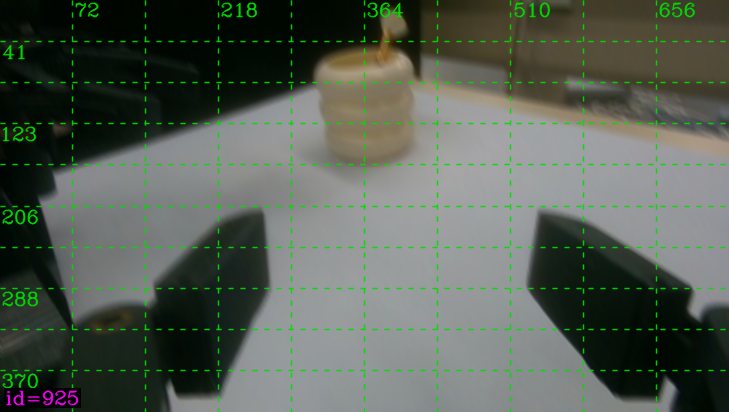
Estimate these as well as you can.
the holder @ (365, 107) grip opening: 9.7 centimetres
